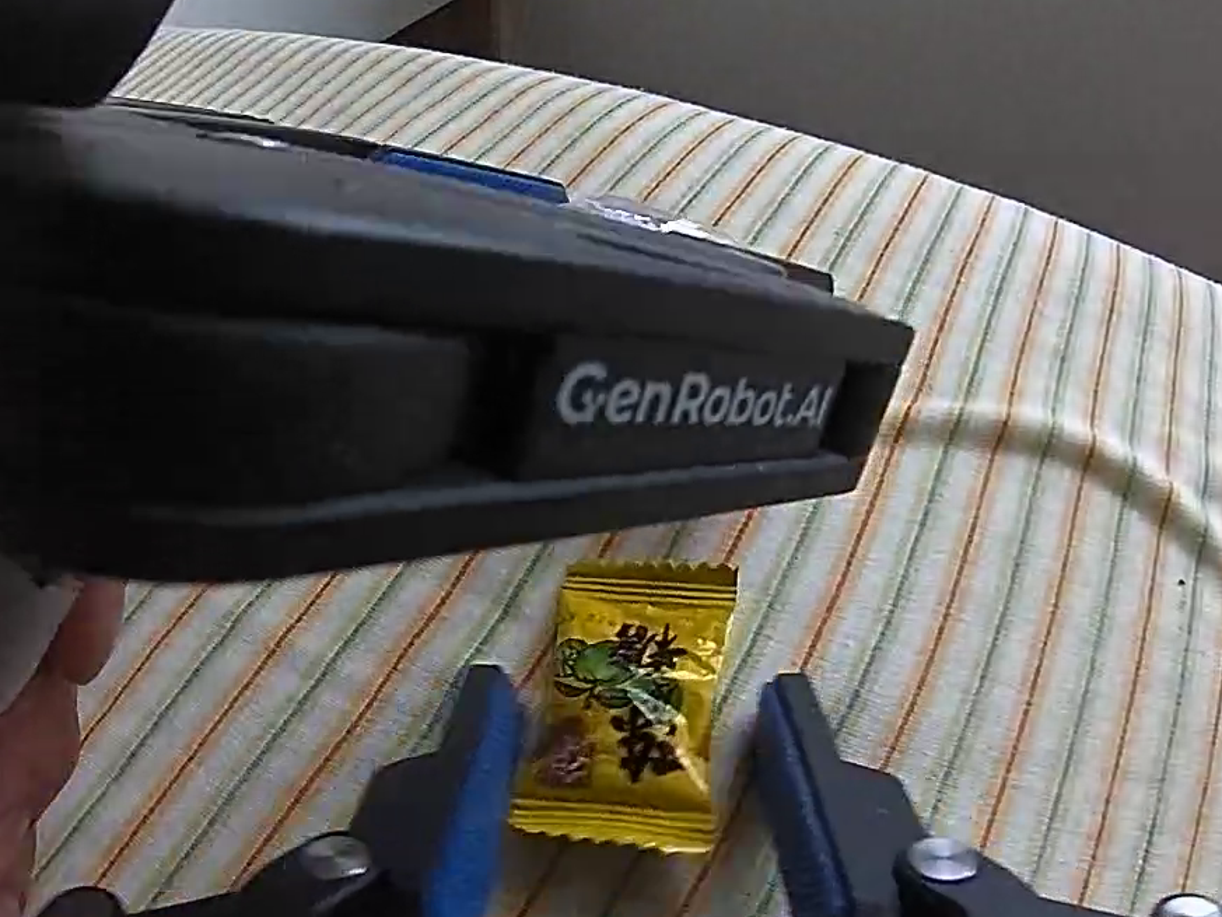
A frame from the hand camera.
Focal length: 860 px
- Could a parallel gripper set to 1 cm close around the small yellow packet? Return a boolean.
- false
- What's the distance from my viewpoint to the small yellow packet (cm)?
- 11.1 cm
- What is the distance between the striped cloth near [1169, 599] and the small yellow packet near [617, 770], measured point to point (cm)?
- 10.4 cm
